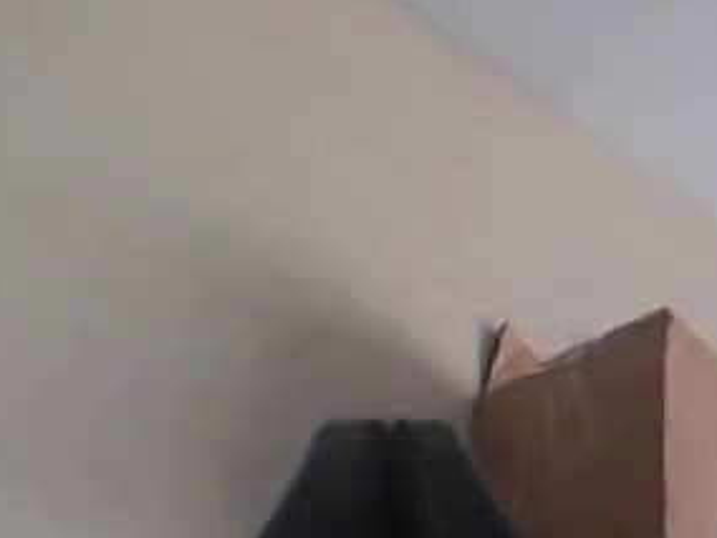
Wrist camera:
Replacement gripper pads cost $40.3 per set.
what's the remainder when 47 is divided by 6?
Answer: The remainder is 5, since 6 times 7 is 42.
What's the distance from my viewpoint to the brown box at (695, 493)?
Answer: Roughly 45.4 cm.
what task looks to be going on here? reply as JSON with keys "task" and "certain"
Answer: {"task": "unclear, possibly approaching or handling a brown box", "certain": false}
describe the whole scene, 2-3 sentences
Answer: Most of the frame is a plain beige surface with a soft shadow on it, and a pale grey area fills the top right corner. A brown box that looks like cardboard is cut off at the lower right. The dark gripper pokes in from the bottom edge, and the image is fairly blurry.
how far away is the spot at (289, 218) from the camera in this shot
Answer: 53.7 cm from the camera.
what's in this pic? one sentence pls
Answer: A blurry view of a plain beige surface, with a brown cardboard-looking box at the lower right and a dark gripper at the bottom.
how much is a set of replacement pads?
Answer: $40.3 per set
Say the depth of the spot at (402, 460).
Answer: Roughly 10.6 cm from the viewpoint.
